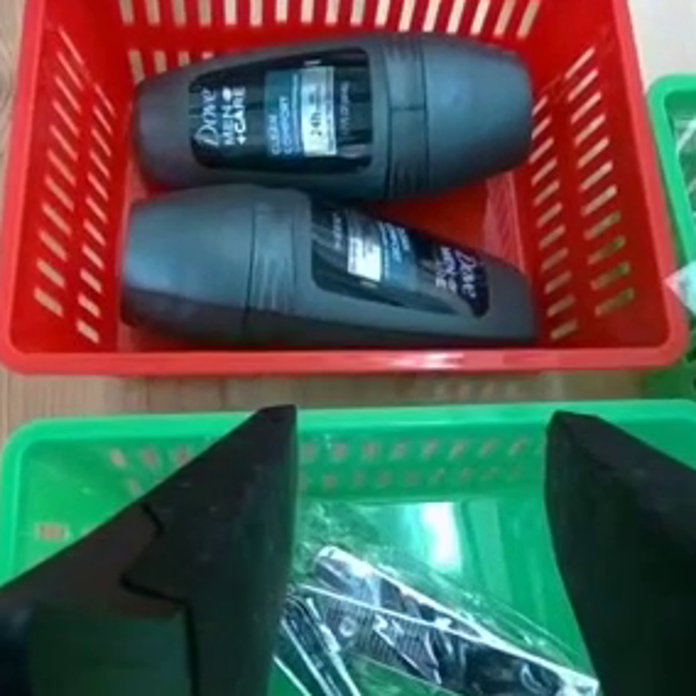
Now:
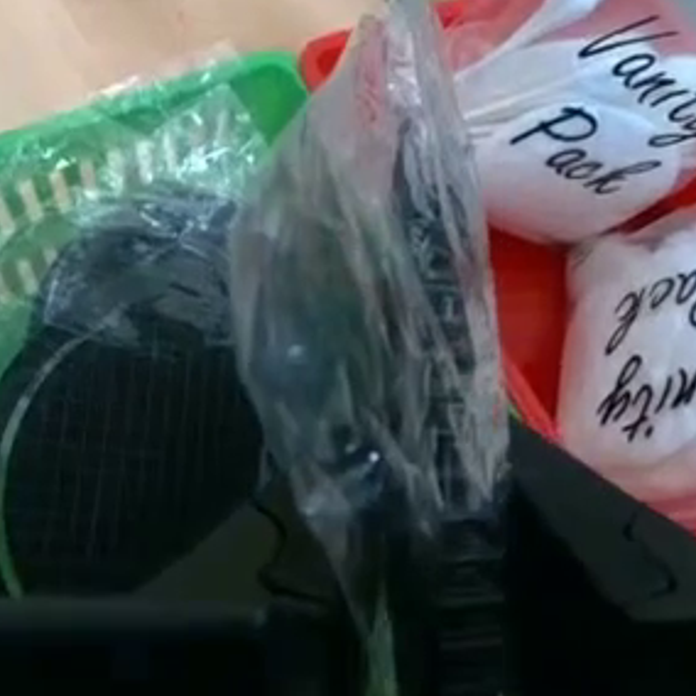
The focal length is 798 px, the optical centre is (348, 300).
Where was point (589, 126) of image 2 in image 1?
out of view
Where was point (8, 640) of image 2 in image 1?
on the gripper
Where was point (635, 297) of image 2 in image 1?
out of view
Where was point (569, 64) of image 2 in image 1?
out of view
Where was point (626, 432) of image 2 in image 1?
out of view
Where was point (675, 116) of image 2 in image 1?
out of view
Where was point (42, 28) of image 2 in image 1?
out of view
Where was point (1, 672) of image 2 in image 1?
on the gripper
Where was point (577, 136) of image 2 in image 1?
out of view
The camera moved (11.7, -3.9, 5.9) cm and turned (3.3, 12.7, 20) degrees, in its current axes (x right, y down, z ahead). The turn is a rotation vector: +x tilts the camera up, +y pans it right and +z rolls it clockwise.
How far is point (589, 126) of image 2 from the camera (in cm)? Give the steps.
Match in image 1: out of view, so can't triangulate
Depth by eye ≈ 19.6 cm
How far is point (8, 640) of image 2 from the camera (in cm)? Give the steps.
Match in image 1: it moves with the camera, so can't triangulate
Depth by eye ≈ 3.5 cm
